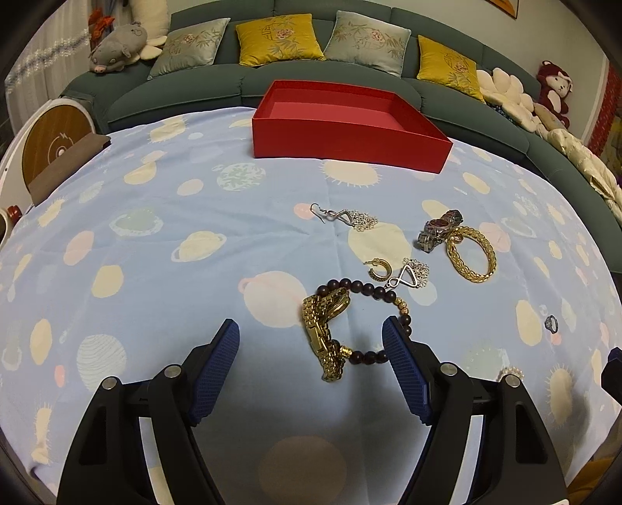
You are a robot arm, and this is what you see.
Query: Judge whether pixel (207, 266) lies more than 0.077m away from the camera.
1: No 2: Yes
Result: 2: Yes
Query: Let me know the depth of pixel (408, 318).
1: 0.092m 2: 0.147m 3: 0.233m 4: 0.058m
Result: 2: 0.147m
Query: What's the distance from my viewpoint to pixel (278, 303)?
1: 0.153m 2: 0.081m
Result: 1: 0.153m
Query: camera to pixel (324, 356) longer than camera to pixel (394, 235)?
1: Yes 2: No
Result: 2: No
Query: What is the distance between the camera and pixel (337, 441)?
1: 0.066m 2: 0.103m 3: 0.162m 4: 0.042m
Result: 2: 0.103m
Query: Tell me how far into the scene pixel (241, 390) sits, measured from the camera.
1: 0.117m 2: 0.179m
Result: 1: 0.117m
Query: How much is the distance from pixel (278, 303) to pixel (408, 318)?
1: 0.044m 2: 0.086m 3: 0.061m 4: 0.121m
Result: 2: 0.086m
